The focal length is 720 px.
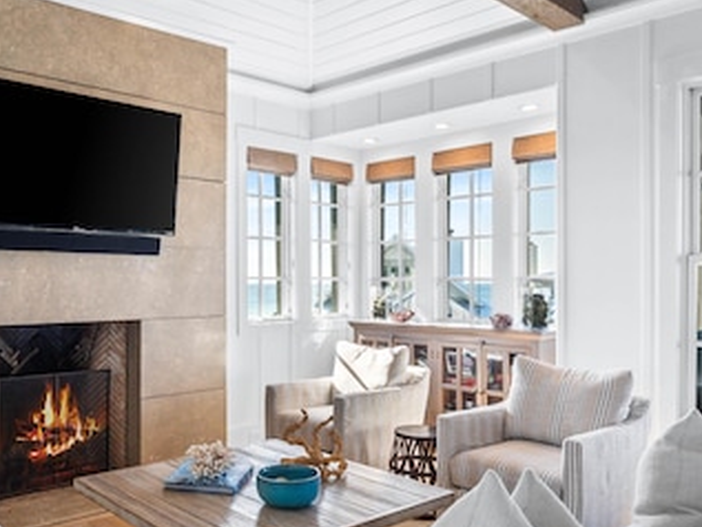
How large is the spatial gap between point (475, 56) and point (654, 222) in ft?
4.92

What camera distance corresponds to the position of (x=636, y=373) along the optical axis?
13.1 feet

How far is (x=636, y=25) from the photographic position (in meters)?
4.02

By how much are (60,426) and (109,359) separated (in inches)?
18.7

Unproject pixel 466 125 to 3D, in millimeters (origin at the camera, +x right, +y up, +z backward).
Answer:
(810, 996, -5355)

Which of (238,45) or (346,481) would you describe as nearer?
(346,481)

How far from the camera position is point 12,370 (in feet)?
12.3

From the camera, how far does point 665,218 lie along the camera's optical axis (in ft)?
12.9

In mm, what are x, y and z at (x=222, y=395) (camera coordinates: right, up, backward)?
(-837, -851, -4534)

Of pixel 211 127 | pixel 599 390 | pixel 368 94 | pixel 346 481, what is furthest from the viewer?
pixel 368 94

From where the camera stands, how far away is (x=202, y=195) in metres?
4.44

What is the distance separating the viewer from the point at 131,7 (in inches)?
157

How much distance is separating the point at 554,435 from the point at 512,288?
5.73 feet

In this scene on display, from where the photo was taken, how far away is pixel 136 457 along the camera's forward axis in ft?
13.4

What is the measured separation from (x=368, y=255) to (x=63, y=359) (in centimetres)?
284

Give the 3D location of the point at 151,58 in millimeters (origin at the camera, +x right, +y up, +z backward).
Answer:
(-1187, 1208, -4182)

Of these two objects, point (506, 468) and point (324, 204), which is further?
point (324, 204)

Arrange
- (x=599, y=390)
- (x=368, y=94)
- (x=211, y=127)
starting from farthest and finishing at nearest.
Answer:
(x=368, y=94) > (x=211, y=127) > (x=599, y=390)

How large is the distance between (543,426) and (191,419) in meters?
2.06

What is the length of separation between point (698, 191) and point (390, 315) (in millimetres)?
2440

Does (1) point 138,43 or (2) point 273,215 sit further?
(2) point 273,215

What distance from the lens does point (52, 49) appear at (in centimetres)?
371

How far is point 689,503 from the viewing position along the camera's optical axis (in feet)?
5.71
